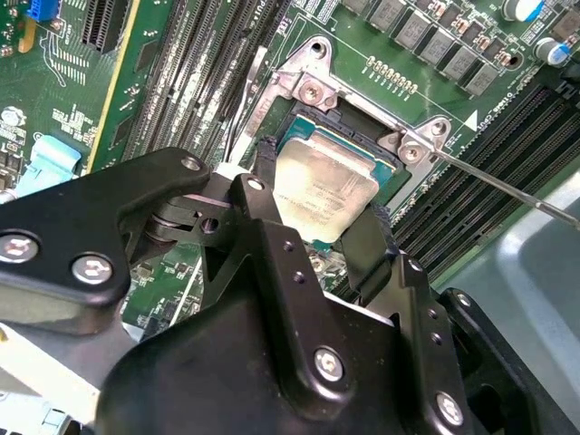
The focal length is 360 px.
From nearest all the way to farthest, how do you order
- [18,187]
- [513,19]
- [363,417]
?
[363,417], [513,19], [18,187]

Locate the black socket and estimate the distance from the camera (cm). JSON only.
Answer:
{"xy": [354, 137], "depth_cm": 14.0}

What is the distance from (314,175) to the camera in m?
0.142

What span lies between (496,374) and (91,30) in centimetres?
15.8

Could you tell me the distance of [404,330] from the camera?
8.7 centimetres

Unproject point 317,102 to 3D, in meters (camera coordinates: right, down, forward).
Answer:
(0.011, -0.041, 0.131)

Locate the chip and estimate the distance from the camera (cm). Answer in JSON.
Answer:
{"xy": [332, 178], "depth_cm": 14.2}

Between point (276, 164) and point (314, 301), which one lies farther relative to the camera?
point (276, 164)

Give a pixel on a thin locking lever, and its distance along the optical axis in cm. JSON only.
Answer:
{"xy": [507, 188], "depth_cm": 10.6}

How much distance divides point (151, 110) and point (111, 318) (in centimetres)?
9.7

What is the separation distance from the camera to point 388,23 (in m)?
0.116

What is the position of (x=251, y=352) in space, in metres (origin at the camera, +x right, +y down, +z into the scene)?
(-0.007, 0.024, 0.064)

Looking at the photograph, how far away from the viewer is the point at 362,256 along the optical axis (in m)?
0.139

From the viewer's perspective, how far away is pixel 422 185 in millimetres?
154

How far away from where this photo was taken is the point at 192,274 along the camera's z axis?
0.193 m

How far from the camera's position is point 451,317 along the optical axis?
10.8cm

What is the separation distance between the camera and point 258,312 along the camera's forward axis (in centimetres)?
7.3

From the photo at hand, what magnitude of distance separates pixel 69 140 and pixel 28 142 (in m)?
0.018

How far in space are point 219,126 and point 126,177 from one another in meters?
0.062
